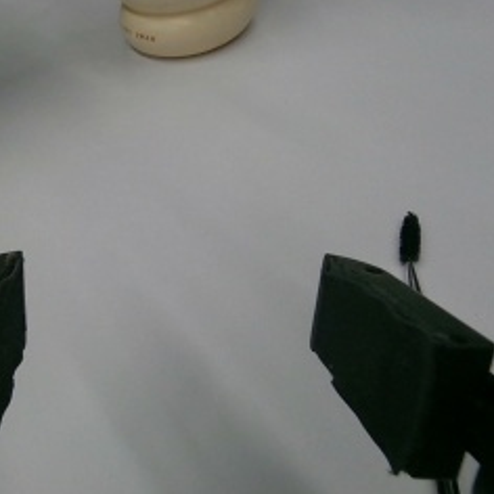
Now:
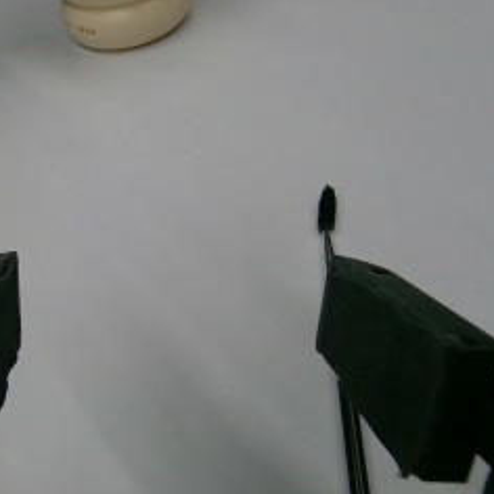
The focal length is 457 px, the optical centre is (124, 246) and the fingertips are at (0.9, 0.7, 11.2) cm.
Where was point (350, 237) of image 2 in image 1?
[435, 269]
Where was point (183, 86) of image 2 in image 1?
[245, 98]
